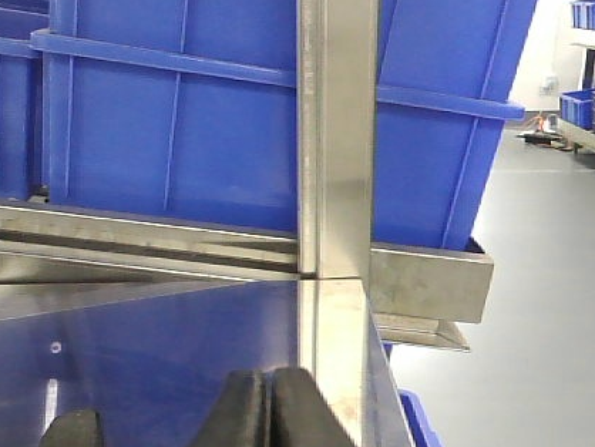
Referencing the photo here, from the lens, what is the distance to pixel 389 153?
722 millimetres

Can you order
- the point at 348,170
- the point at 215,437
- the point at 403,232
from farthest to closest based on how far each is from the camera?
the point at 403,232
the point at 348,170
the point at 215,437

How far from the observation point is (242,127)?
0.691 m

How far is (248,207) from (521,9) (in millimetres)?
323

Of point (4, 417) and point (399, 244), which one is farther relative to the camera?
point (399, 244)

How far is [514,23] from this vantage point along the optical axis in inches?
27.39

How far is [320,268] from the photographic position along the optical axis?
0.641 meters

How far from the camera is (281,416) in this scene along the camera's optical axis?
99 mm

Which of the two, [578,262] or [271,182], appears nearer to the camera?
[271,182]

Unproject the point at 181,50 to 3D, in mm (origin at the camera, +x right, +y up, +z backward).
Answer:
(-109, 162, -664)

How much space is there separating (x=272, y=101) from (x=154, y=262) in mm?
192

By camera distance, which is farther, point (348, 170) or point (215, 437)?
point (348, 170)

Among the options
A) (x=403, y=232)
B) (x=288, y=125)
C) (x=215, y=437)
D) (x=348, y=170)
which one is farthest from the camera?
(x=403, y=232)

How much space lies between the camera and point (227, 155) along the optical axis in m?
0.700

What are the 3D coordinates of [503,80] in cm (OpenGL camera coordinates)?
(20.1, 14.0, -71.0)

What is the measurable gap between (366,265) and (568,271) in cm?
257.6

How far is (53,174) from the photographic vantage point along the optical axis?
69.5cm

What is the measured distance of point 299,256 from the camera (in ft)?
2.126

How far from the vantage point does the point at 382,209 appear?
743 millimetres

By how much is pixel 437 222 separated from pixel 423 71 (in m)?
0.158

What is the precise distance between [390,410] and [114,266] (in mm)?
322

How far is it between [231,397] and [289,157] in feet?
1.979

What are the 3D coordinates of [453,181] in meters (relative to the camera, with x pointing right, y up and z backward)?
(0.161, 0.043, -0.740)
